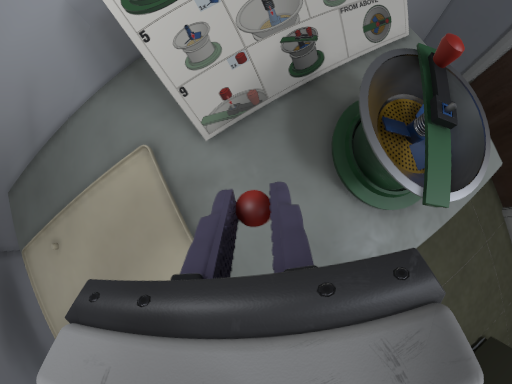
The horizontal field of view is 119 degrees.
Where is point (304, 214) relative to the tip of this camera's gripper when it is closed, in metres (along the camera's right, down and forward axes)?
(0.067, 0.026, 0.176)

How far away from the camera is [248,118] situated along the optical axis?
35.1cm

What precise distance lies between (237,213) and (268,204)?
0.019 m

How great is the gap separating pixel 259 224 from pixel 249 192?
2.0 centimetres

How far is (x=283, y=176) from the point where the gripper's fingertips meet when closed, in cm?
19.0

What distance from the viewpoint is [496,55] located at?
602 millimetres

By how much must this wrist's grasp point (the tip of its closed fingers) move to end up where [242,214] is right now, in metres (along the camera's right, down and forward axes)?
(-0.006, 0.008, -0.011)

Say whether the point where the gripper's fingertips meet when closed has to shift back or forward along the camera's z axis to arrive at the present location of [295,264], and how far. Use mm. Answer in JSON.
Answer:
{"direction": "back", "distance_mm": 70}

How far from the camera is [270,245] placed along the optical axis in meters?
0.329

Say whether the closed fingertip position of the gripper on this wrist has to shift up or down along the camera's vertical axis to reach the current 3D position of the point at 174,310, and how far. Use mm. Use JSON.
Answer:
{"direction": "down", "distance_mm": 26}

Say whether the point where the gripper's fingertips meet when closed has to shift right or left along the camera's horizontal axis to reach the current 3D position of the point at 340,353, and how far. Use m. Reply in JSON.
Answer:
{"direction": "right", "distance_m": 0.018}

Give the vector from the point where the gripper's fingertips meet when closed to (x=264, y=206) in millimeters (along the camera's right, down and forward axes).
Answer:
(6, 4, -12)

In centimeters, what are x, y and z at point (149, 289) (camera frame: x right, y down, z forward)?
(-3.2, 2.9, 6.5)

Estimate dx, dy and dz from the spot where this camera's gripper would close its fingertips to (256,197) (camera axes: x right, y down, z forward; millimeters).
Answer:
(2, -2, -11)

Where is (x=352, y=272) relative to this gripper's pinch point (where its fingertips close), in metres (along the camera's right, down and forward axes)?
(0.027, 0.016, -0.094)

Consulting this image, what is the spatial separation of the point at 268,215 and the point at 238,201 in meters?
0.020

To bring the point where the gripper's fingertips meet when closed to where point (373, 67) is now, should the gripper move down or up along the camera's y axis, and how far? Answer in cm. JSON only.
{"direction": "up", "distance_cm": 12.5}

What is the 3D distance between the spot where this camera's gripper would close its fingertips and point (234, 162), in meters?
0.202

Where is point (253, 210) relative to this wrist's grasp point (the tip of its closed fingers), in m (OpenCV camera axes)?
(0.000, 0.006, -0.011)

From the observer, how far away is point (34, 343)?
520mm
